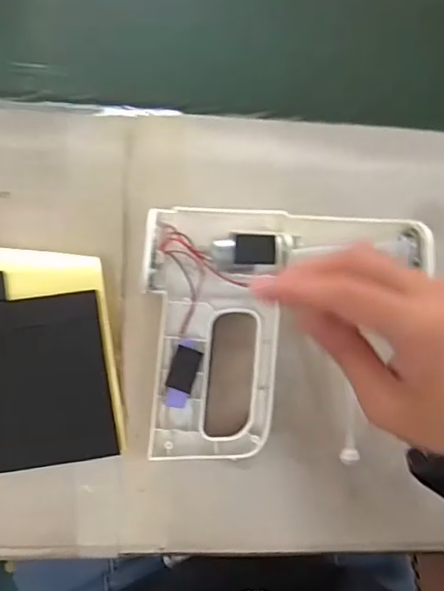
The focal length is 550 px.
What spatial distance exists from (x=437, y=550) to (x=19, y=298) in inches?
14.30

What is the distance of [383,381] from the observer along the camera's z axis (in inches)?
10.71

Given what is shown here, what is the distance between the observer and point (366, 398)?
0.276m

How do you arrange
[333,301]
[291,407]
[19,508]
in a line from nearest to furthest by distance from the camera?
[333,301], [19,508], [291,407]

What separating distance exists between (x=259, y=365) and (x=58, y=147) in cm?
23.2

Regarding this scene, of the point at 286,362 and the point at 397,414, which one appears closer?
the point at 397,414

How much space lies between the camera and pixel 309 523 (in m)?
0.414

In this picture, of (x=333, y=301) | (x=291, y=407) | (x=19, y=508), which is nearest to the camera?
(x=333, y=301)

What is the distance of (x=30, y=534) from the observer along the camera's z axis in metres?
0.381

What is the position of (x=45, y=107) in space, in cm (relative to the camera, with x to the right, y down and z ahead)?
(-14.3, -15.2, 45.2)

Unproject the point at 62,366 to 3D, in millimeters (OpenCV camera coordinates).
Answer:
(-114, 50, 389)

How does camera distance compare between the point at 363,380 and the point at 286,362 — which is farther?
the point at 286,362

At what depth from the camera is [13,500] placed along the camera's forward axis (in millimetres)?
383

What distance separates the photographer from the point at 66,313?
387mm

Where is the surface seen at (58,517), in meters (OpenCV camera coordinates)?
(-0.118, 0.160, 0.386)

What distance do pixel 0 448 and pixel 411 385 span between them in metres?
0.278

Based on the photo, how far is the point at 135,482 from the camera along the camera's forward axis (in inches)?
15.79

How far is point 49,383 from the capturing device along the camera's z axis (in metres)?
0.387

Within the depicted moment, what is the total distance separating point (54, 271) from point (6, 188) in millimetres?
91

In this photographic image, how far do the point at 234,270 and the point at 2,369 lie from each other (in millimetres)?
179

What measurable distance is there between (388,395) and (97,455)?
0.731 feet

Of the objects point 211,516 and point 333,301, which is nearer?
point 333,301

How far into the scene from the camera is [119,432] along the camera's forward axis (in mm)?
398
